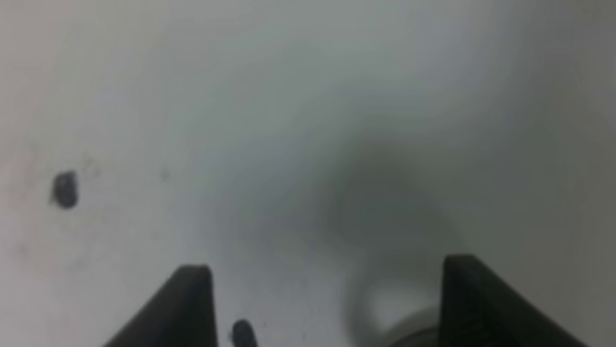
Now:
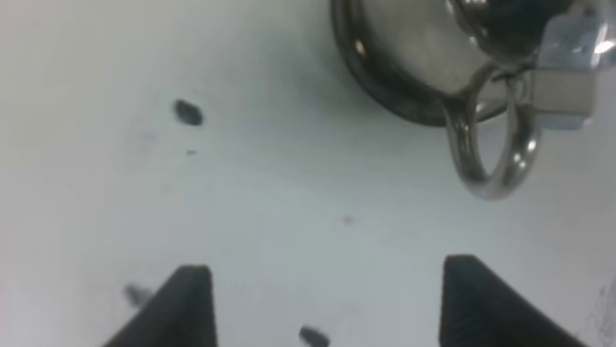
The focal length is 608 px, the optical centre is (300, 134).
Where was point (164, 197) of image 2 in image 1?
out of view
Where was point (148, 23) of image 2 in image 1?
out of view
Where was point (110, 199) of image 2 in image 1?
out of view
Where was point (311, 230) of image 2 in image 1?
out of view
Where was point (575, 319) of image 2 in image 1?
out of view
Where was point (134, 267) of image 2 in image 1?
out of view
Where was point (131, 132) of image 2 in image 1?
out of view
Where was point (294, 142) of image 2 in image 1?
out of view
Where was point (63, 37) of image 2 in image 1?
out of view
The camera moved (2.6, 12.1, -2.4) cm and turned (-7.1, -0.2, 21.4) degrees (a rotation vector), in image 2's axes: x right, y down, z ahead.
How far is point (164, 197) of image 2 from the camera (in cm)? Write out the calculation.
In image 1: out of view, so can't triangulate
Estimated depth ≈ 22.9 cm
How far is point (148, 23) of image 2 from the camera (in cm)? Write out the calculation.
In image 1: out of view, so can't triangulate
Estimated depth ≈ 22.6 cm
